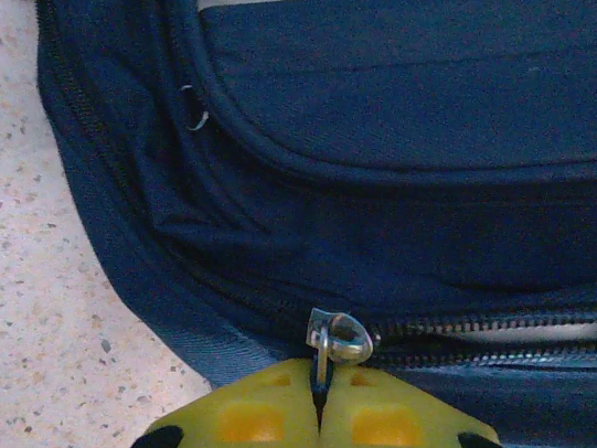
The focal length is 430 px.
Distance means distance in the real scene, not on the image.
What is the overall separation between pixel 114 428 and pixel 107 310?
5.0cm

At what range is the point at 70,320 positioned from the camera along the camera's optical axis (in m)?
0.176

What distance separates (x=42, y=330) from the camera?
0.566 ft

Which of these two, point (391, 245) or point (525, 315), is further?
point (391, 245)

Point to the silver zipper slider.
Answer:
(339, 337)

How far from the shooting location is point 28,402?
171 mm

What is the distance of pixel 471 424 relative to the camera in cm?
6.3

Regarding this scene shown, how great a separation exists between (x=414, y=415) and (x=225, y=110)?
3.75 inches

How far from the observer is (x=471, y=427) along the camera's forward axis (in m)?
0.063

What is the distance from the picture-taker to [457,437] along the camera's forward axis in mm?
60

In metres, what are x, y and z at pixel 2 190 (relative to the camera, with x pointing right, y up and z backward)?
(-0.114, 0.013, -0.168)

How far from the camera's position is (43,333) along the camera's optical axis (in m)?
0.172

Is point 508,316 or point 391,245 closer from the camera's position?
point 508,316

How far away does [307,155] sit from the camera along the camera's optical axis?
4.75 inches

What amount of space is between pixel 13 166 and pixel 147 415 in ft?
0.378

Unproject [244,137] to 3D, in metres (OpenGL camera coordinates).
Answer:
(-0.015, 0.025, -0.124)

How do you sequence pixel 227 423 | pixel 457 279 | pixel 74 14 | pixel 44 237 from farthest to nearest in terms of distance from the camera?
pixel 44 237 → pixel 74 14 → pixel 457 279 → pixel 227 423

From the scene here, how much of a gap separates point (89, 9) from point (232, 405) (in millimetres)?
143
